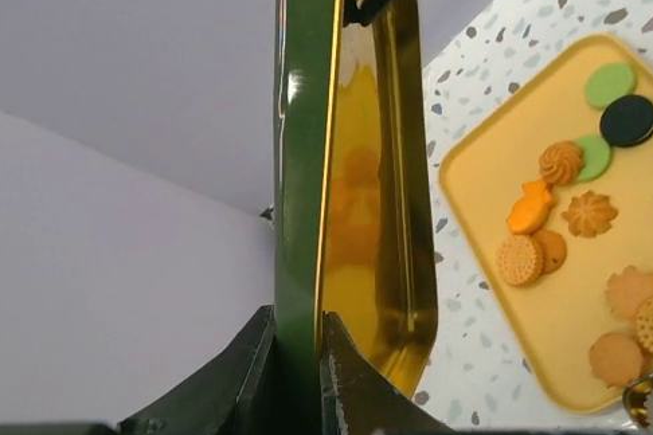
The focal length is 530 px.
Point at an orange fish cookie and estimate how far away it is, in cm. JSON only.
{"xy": [528, 214], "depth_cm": 48.4}
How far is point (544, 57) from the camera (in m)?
0.55
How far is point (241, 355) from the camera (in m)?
0.10
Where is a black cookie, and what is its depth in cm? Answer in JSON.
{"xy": [630, 120], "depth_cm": 44.5}
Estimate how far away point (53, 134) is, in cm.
67.1
